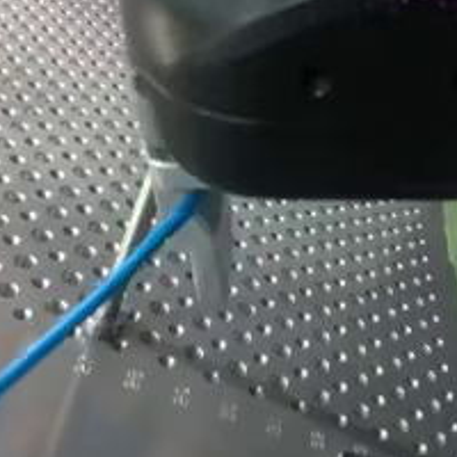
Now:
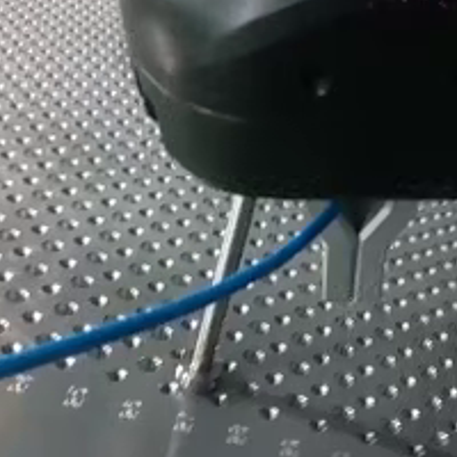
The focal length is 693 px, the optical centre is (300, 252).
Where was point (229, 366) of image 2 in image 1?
[134, 316]
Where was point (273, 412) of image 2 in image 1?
[170, 361]
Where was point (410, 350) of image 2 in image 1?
[309, 315]
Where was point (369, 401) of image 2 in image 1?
[263, 358]
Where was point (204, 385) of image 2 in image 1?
[107, 331]
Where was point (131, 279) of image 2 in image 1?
[47, 222]
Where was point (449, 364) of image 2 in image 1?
[342, 331]
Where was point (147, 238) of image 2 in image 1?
[68, 182]
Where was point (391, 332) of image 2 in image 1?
[294, 297]
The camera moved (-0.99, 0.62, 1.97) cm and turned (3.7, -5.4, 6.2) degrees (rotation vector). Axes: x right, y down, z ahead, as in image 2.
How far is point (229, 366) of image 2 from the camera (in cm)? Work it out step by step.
Match in image 1: (134, 316)
Lens distortion: small
Corrected for the turn = (134, 316) rotated by (-3.7, 5.4, -6.2) degrees = (211, 374)
Disparity in x = 211 - 229 = -18 px
Pixels from centre = 211 - 300 = -89 px
Depth = (focal length * move right - pixels from centre * move ahead) / disparity = (693 * (-0.99) - (-89) * 1.97) / (-18) = (-686.07 - (-175.33)) / (-18) = -510.74 / (-18) = 28.4 cm
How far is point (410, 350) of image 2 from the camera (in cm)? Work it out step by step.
Match in image 1: (309, 315)
Lens distortion: small
Corrected for the turn = (309, 315) rotated by (-3.7, 5.4, -6.2) degrees = (384, 356)
Disparity in x = 384 - 410 = -26 px
Pixels from centre = 384 - 300 = 84 px
Depth = (focal length * move right - pixels from centre * move ahead) / disparity = (693 * (-0.99) - 84 * 1.97) / (-26) = (-686.07 - 165.48) / (-26) = -851.55 / (-26) = 32.8 cm
